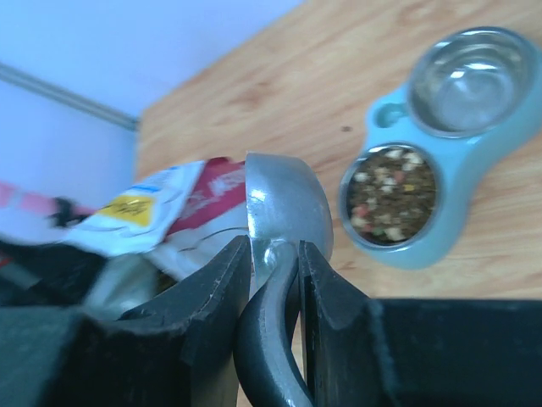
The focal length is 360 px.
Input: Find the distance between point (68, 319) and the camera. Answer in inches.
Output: ~1.4 inches
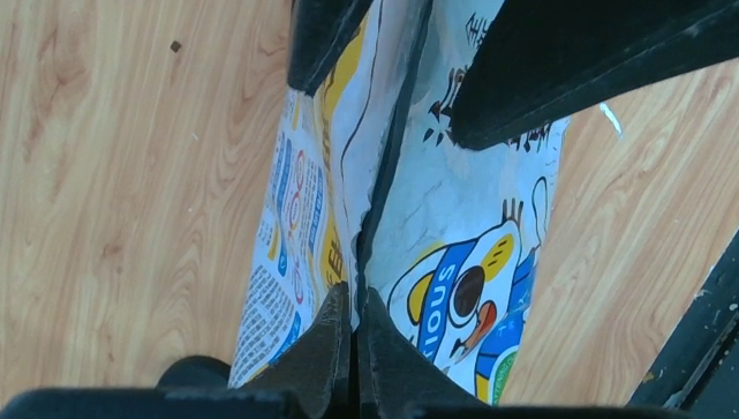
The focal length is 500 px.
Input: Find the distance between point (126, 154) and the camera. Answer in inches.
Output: ~17.5 inches
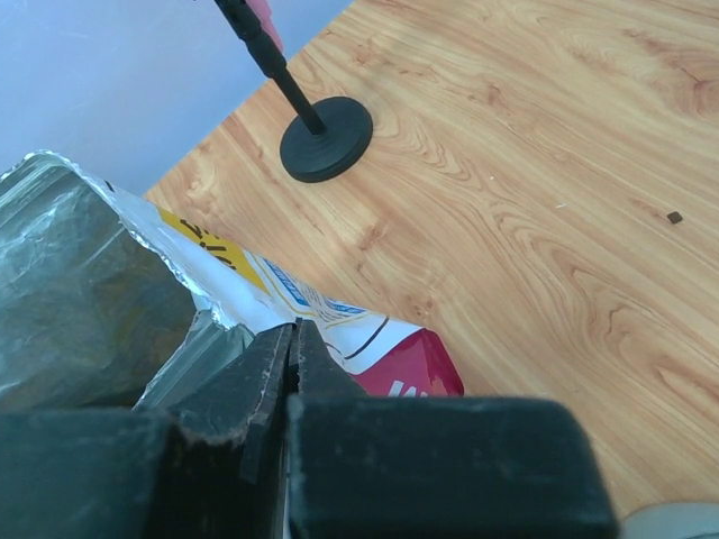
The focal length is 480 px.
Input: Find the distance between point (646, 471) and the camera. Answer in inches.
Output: ~11.8 inches
